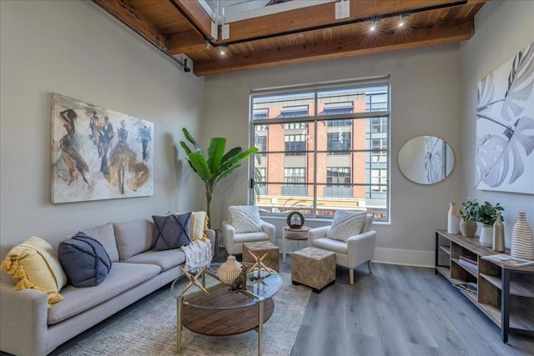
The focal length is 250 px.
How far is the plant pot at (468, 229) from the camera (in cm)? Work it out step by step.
Endpoints: (468, 220), (468, 237)
Actual span ~ 22.0 cm
Span in the image = 237 - 220 = 17 px
Distance from the camera = focal length * actual span / span in the image = 250 * 22.0 / 17 = 323.5 cm
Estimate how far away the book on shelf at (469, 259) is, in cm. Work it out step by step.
Endpoints: (458, 256), (477, 262)
Actual span ~ 24.1 cm
Span in the image = sqrt((477 - 458)**2 + (262 - 256)**2) = 20 px
Distance from the camera = focal length * actual span / span in the image = 250 * 24.1 / 20 = 301.2 cm
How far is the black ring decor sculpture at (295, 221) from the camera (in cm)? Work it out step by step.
Endpoints: (286, 220), (304, 220)
Actual span ~ 31.4 cm
Span in the image = 304 - 286 = 18 px
Distance from the camera = focal length * actual span / span in the image = 250 * 31.4 / 18 = 436.1 cm
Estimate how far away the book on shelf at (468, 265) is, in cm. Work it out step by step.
Endpoints: (457, 261), (477, 269)
Actual span ~ 26.5 cm
Span in the image = sqrt((477 - 457)**2 + (269 - 261)**2) = 22 px
Distance from the camera = focal length * actual span / span in the image = 250 * 26.5 / 22 = 301.1 cm
